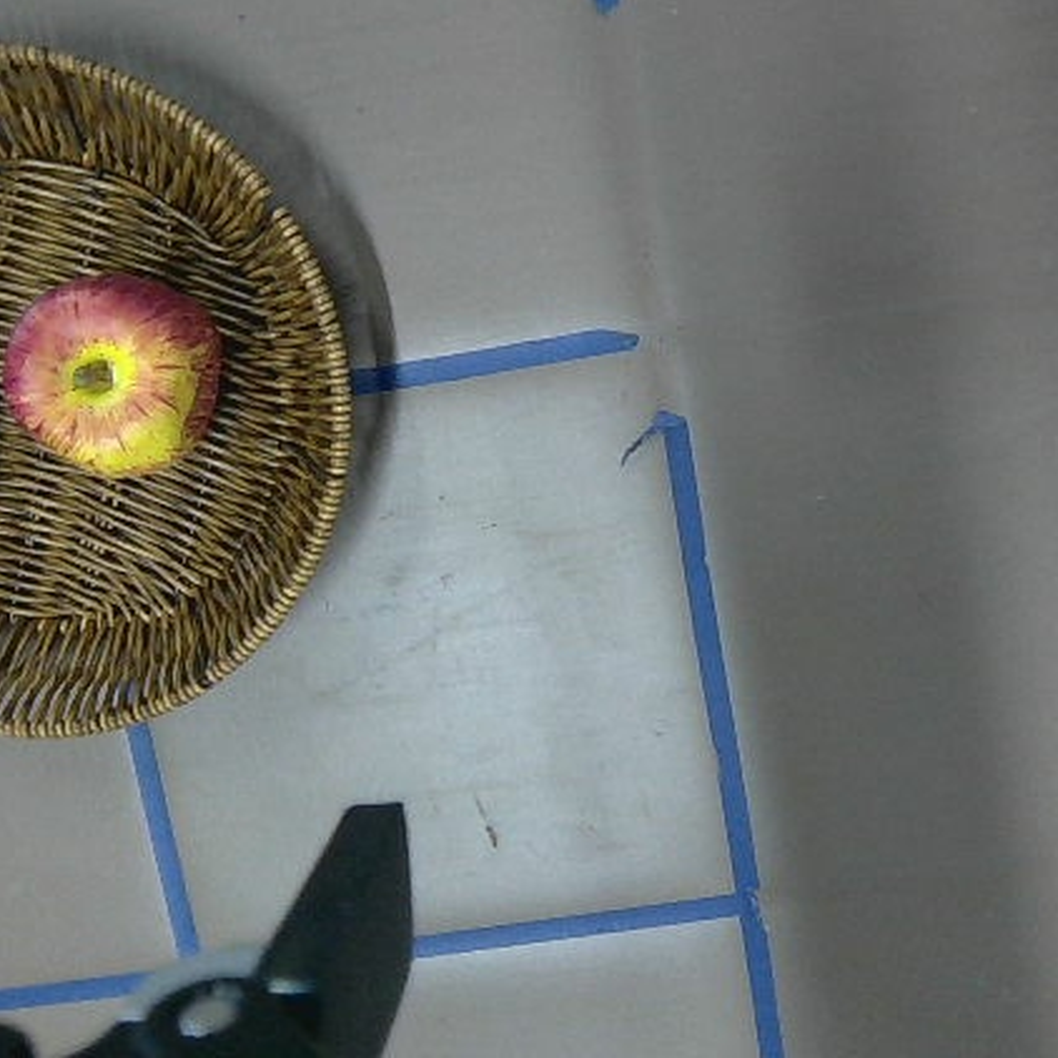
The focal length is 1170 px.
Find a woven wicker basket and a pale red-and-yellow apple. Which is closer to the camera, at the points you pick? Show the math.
Woven wicker basket: at (214, 658), depth ≈ 43.8 cm
Pale red-and-yellow apple: at (114, 377), depth ≈ 39.2 cm
Depths: 39.2 < 43.8
Answer: pale red-and-yellow apple
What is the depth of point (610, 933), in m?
0.490
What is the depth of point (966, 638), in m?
0.466
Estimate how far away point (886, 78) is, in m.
0.429
